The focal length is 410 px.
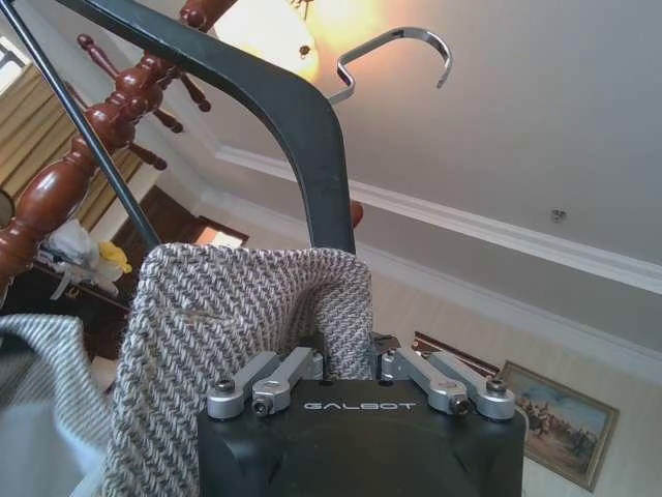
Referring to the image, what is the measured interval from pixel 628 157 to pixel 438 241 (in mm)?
1579

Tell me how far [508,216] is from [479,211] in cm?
20.3

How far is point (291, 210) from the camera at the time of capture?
4.54 metres

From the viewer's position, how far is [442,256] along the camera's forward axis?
137.07 inches

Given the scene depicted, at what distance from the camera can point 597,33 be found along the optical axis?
142.2cm

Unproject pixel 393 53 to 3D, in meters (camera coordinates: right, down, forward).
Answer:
(0.330, -0.970, 1.971)

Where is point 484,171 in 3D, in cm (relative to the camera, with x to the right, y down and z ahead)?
(94.2, -47.6, 239.9)

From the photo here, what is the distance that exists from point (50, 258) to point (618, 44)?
11.247 ft

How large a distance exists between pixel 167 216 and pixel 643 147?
4669 millimetres

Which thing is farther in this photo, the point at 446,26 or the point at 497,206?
the point at 497,206

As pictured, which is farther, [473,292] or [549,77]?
[473,292]

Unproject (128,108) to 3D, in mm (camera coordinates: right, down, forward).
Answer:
(-373, -271, 759)

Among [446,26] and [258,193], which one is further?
[258,193]

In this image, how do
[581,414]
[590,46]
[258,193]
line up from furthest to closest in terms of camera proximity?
[258,193] → [581,414] → [590,46]

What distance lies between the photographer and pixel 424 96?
2121 millimetres

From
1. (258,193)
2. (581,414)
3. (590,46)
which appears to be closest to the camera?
(590,46)

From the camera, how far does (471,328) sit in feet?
11.66

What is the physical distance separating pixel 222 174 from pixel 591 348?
13.045 ft

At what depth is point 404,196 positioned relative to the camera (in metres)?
3.16

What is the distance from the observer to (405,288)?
3.93 m

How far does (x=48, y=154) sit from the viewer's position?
13.246 ft

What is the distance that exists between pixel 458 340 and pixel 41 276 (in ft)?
10.73

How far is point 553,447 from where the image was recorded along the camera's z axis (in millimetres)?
2968
